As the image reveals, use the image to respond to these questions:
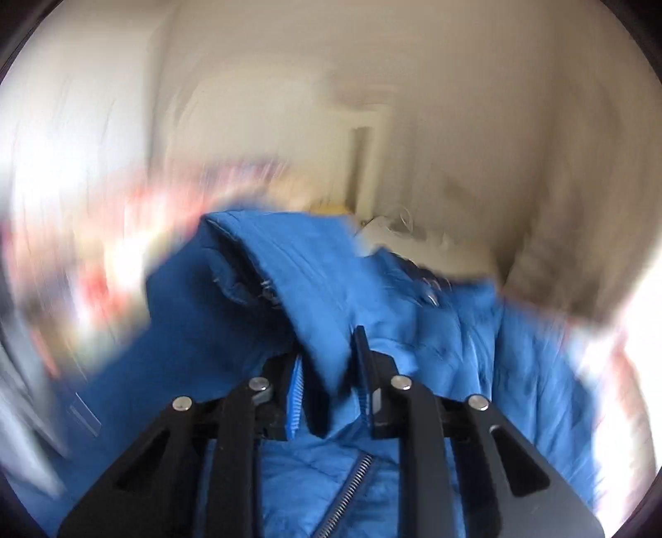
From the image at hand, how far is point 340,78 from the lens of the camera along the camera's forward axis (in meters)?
0.864

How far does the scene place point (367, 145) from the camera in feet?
3.028

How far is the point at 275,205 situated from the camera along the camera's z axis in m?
0.930

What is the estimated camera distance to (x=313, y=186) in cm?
111.6

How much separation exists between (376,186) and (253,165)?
2.087 ft

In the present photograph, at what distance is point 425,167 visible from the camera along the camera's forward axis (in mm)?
907

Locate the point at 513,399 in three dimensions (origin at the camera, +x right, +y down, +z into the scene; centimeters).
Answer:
(17.6, 12.1, 17.5)

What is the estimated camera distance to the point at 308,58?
0.861m

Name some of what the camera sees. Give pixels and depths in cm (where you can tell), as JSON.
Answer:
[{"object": "blue padded jacket", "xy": [414, 331], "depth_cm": 22.3}, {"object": "zip", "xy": [348, 493]}]

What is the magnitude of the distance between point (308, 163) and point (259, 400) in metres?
1.134

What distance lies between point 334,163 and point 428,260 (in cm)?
58.2

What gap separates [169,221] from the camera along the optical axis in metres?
0.456

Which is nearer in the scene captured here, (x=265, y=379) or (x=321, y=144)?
(x=265, y=379)

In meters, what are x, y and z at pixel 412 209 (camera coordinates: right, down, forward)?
(0.344, -0.261, 1.004)

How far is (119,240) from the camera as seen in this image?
364mm

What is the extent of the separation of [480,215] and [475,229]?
63 mm

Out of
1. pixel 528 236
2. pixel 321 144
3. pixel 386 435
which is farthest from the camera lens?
pixel 321 144

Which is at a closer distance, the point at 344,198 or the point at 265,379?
the point at 265,379
